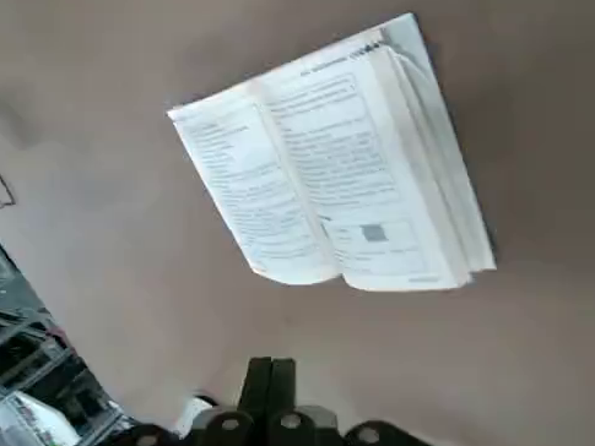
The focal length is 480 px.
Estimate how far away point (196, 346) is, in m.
0.927
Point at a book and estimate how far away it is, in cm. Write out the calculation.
Pixel: (329, 163)
Edges: (289, 62), (382, 290)
Size in pixels = √((382 − 289)² + (290 − 62)²) = 246 px
Physical size ≈ 24.2 cm
Distance = focal length × physical size ÷ size in pixels = 480 × 24.2 ÷ 246 = 47.2 cm
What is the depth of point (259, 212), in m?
0.533
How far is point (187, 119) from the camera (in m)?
0.526
